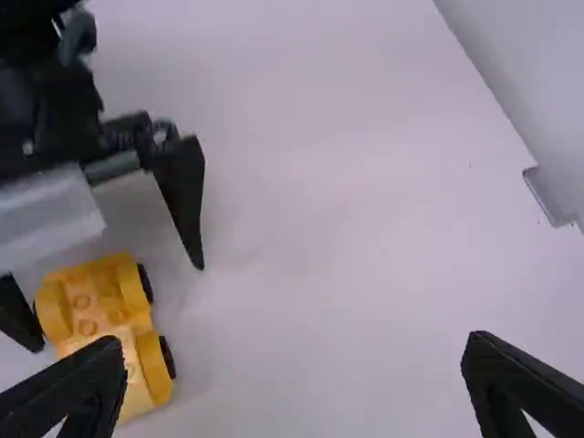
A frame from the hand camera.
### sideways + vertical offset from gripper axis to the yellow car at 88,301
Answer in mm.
The sideways and vertical offset from the gripper's axis to the yellow car at 88,301 is 122 millimeters left and 60 millimeters down.

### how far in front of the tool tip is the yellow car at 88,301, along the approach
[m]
The fingertips would draw level with the yellow car at 88,301 after a forward move of 0.097 meters.

